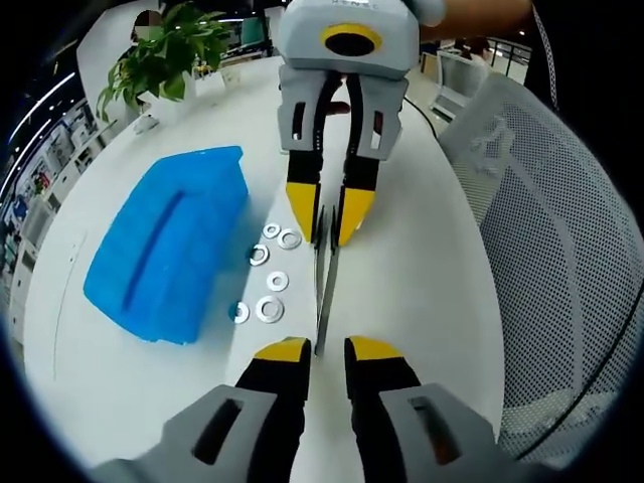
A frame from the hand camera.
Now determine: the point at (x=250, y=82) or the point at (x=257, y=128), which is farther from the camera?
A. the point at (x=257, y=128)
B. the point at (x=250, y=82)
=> B
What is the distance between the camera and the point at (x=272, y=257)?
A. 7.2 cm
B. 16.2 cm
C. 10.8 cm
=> B
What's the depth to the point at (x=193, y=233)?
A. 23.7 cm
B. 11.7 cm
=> B
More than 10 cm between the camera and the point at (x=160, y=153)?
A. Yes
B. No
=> A
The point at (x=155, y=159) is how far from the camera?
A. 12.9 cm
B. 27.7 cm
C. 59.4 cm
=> B
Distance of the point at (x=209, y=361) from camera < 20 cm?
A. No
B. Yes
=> B
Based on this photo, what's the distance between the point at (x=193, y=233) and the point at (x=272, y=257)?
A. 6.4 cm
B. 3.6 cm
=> A
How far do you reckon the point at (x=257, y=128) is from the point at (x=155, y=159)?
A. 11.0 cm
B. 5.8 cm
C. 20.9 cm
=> C
